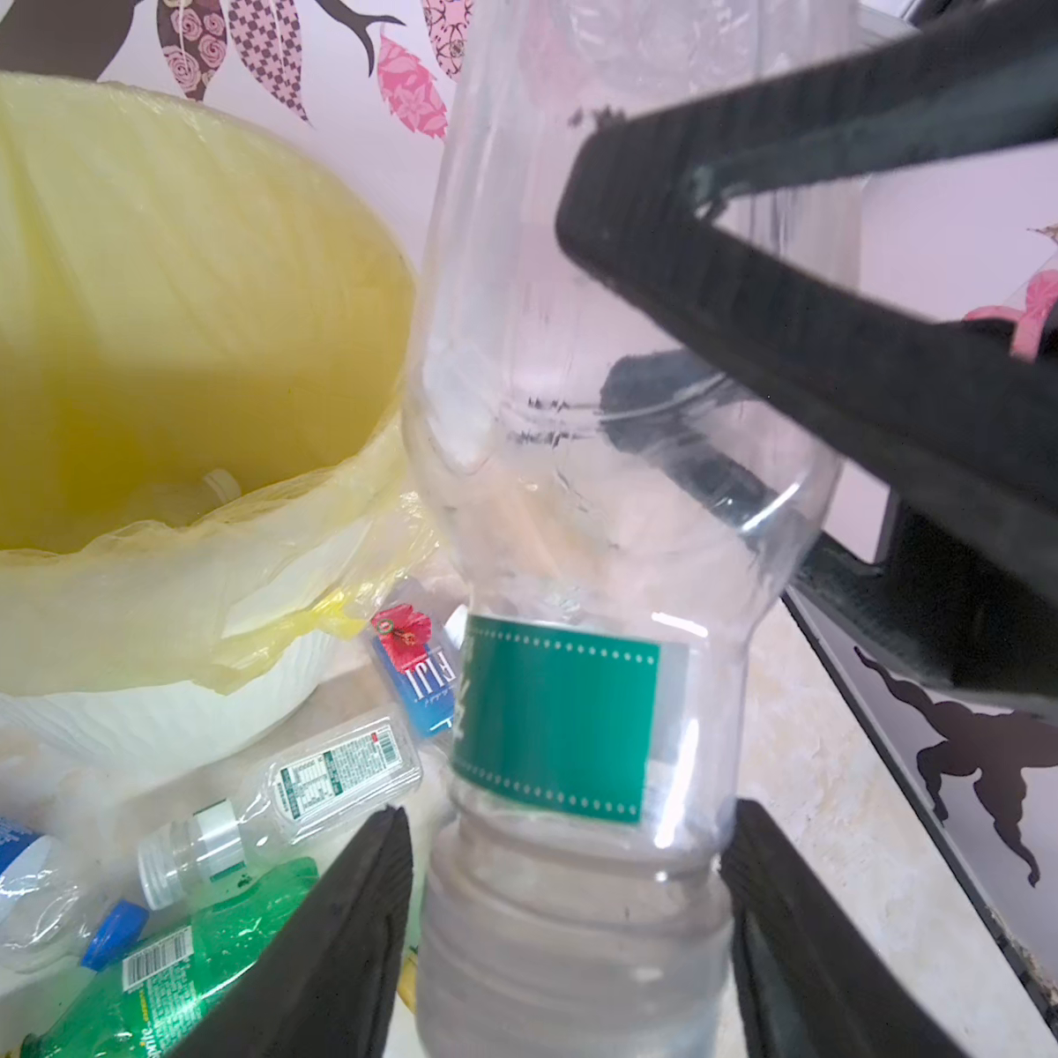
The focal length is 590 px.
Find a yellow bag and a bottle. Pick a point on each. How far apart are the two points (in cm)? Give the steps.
Yellow bag: at (61, 314), depth: about 35.1 cm
Bottle: at (349, 769), depth: about 38.4 cm
Difference in the image plane: about 31.1 cm
Depth difference = 38.4 - 35.1 = 3.3 cm
Straight-line distance = sqrt(difference in the image plane^2 + depth difference^2) = sqrt(31.1^2 + 3.3^2) = 31.3 cm
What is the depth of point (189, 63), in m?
0.334
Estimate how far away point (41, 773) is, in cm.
37.6
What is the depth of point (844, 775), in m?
0.588
